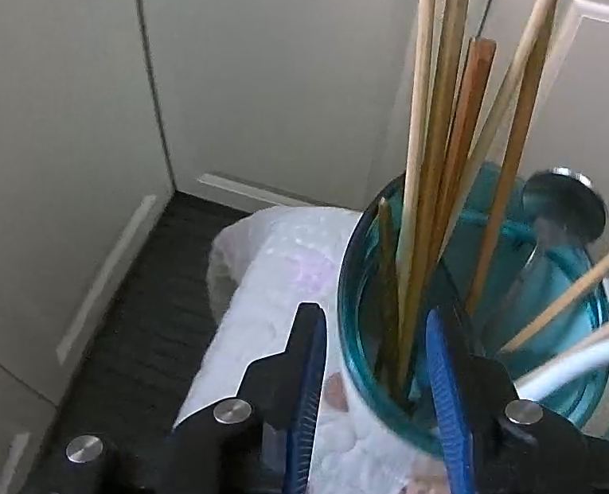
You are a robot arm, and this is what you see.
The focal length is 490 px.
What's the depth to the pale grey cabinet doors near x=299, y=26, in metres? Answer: 0.563 metres
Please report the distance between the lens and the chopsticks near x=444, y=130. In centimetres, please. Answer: 18.4 centimetres
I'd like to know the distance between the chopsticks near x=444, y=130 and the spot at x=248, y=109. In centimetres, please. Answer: 56.8 centimetres
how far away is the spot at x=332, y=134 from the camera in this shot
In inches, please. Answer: 27.4 inches
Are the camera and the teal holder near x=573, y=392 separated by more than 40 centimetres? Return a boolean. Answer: false
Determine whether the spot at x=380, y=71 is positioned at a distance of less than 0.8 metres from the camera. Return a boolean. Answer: true
